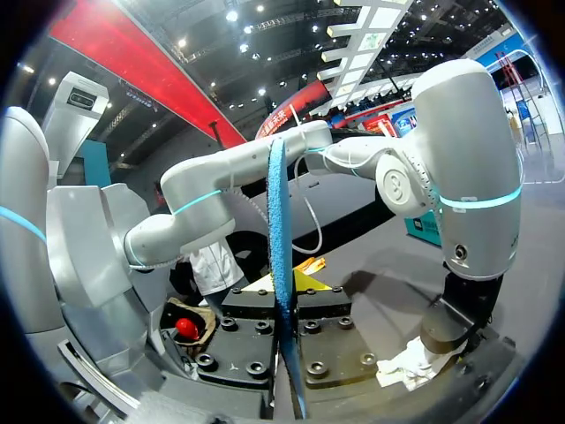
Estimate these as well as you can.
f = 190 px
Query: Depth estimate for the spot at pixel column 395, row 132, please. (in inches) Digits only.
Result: 257.1
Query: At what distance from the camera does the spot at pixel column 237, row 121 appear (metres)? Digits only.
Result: 6.959
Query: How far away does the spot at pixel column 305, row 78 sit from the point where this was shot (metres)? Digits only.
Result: 6.139
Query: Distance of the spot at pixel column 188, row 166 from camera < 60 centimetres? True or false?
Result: True
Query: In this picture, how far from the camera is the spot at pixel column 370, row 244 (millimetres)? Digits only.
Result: 822
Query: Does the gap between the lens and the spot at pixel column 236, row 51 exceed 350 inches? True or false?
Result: False
